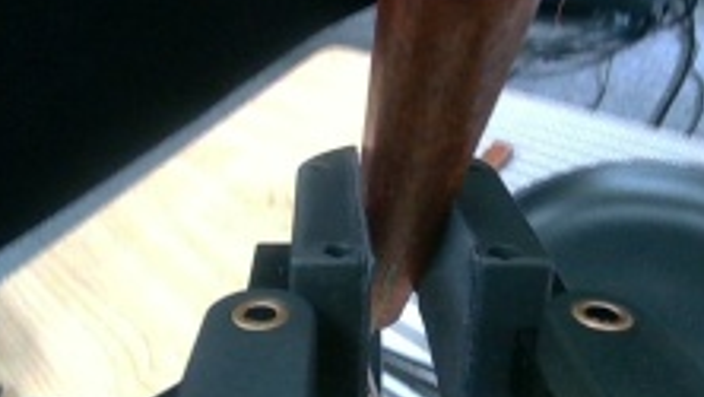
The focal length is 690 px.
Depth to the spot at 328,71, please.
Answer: Its depth is about 68.0 cm.
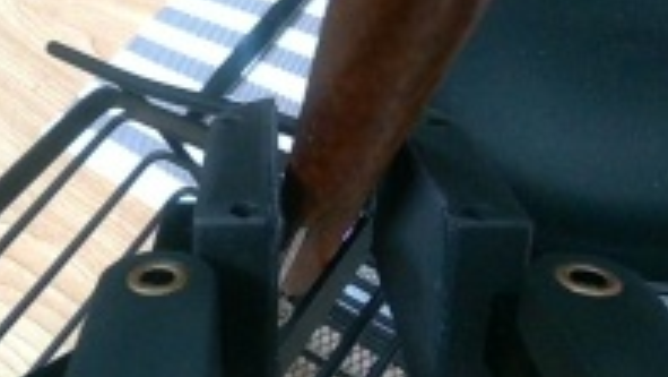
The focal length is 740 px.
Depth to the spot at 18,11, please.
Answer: Its depth is about 41.3 cm.
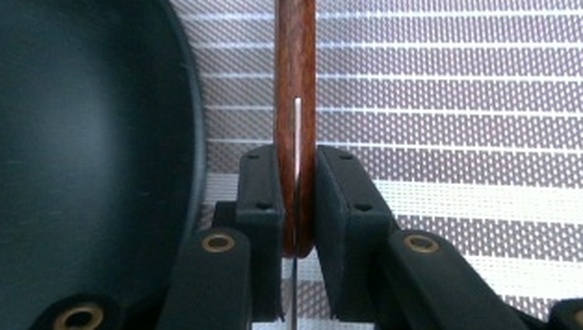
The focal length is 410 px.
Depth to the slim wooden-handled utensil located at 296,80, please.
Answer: Its depth is about 9.7 cm.
